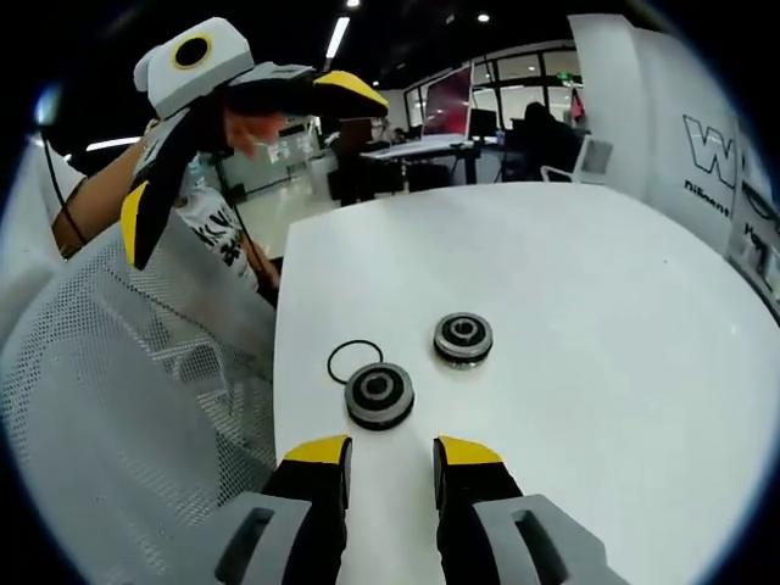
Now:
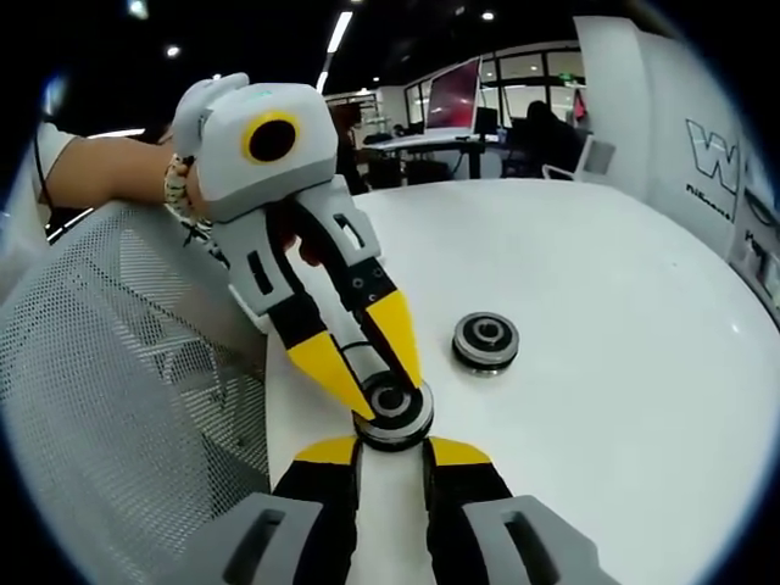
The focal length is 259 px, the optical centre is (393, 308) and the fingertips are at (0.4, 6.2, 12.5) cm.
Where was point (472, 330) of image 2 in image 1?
[449, 329]
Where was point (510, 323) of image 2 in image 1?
[484, 321]
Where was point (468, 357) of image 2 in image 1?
[446, 352]
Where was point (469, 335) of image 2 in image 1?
[447, 333]
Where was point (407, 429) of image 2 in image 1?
[391, 410]
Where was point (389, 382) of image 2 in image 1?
[375, 372]
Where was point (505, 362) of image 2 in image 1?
[480, 355]
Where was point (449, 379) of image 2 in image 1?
[429, 371]
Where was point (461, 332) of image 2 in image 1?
[440, 330]
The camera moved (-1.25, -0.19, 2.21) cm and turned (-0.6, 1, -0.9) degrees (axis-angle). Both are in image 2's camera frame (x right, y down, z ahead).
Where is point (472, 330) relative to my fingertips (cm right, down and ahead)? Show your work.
In image 1: (449, 329)
Lens distortion: small
With the camera's turn undone = (449, 329) rotated by (0.6, -1, 0.9) degrees = (444, 327)
Shift in x = 444 − 472 = -28 px
Pixels from centre = 444 − 393 = 51 px
Depth = (focal length × move right − pixels from centre × move ahead) ÷ shift = (259 × (-1.25) − 51 × 2.21) ÷ (-28) = (-323.75 − 112.71) ÷ (-28) = -436.46 ÷ (-28) = 15.6 cm
Right of the camera ≈ 4.9 cm
Down from the camera ≈ 1.4 cm
Offset = (right, down, depth) − fingertips = (4.9, 1.4, 15.6) − (0.4, 6.2, 12.5) = (4.5, -4.8, 3.1) cm
Between the fingers? no
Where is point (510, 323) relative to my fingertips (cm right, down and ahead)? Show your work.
In image 1: (484, 321)
Lens distortion: too large to triangulate
Estimated depth ≈ 15.1 cm
Right of the camera ≈ 7.3 cm
Down from the camera ≈ 1.0 cm
Offset = (right, down, depth) − fingertips = (7.3, 1.0, 15.1) − (0.4, 6.2, 12.5) = (6.9, -5.2, 2.6) cm
Between the fingers? no
